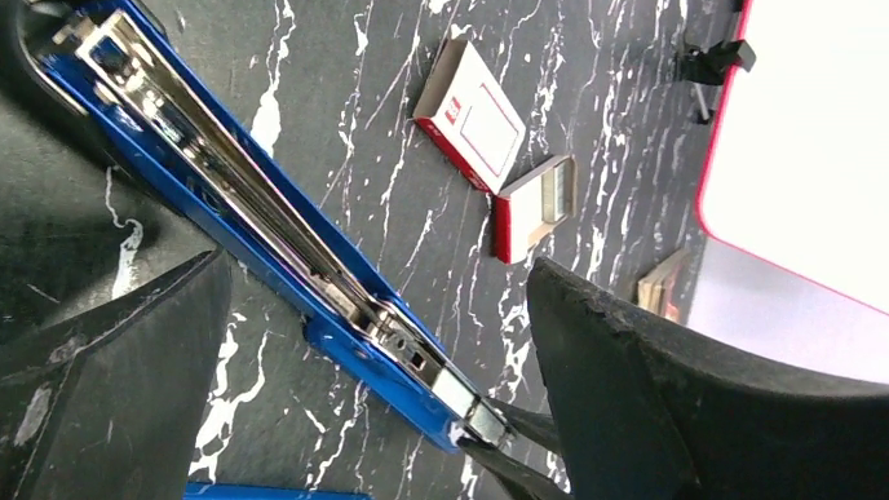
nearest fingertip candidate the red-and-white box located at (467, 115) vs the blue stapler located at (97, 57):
the blue stapler
